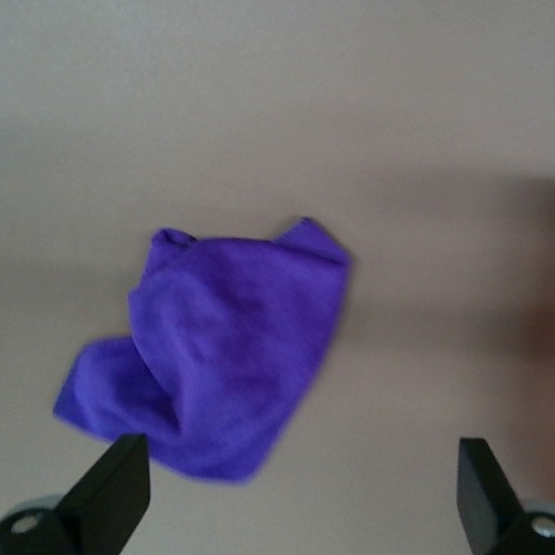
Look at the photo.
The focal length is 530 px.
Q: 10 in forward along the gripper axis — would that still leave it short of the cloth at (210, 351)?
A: Nope
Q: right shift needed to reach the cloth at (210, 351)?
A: Nope
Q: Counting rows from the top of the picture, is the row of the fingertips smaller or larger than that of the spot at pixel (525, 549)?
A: Smaller
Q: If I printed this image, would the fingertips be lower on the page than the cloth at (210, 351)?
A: Yep
